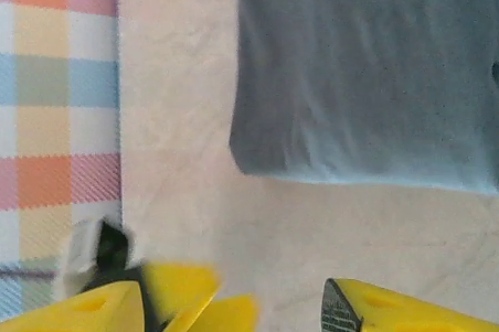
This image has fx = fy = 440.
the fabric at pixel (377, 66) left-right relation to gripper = right
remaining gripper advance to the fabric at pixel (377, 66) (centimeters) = 19.3
